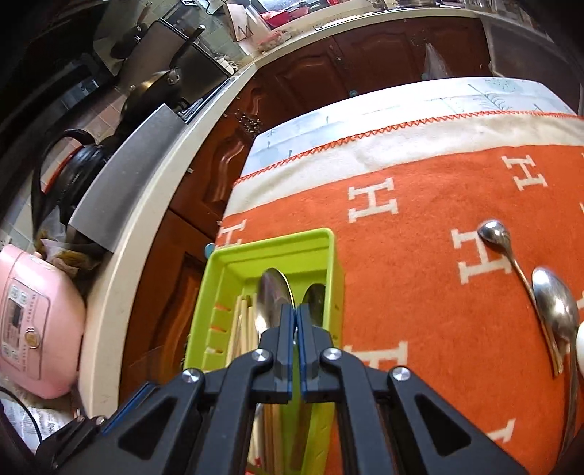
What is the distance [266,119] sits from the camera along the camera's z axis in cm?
70.0

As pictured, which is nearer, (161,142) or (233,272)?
(233,272)

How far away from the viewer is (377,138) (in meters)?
0.229

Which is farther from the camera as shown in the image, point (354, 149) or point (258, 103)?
point (258, 103)

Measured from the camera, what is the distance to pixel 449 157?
0.551 feet

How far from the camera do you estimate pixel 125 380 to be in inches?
7.50

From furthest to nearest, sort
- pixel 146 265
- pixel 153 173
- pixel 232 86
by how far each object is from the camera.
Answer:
pixel 232 86
pixel 153 173
pixel 146 265

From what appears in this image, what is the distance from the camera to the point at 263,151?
356mm

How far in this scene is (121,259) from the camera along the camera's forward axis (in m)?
0.222

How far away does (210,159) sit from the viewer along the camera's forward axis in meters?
0.433

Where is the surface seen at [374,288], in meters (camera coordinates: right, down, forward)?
(0.061, 0.027, 0.157)

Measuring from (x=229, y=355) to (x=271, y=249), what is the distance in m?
0.104

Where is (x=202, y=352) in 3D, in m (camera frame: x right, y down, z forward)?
(-0.076, 0.085, 0.165)

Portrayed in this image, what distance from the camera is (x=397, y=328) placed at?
0.134 meters

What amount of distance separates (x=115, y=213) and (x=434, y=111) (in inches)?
19.01

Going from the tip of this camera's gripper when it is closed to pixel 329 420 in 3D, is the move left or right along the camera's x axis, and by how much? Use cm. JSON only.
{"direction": "right", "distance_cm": 2.2}

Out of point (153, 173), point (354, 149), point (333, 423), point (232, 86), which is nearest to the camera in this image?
point (333, 423)

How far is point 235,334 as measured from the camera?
191 mm

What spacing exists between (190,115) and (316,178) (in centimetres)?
48.1

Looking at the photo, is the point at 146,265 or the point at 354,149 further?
the point at 146,265

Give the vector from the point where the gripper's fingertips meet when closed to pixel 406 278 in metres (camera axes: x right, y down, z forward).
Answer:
(0.082, -0.017, 0.018)

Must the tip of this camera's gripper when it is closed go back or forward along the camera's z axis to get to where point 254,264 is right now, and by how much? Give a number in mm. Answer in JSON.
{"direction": "forward", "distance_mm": 67}

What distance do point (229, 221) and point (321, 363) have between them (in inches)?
9.74

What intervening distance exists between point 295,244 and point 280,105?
3.086ft

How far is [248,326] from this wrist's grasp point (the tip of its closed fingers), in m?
0.073

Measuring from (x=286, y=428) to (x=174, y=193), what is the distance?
1.206 feet

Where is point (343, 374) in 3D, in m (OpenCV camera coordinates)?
(0.018, 0.043, 0.068)
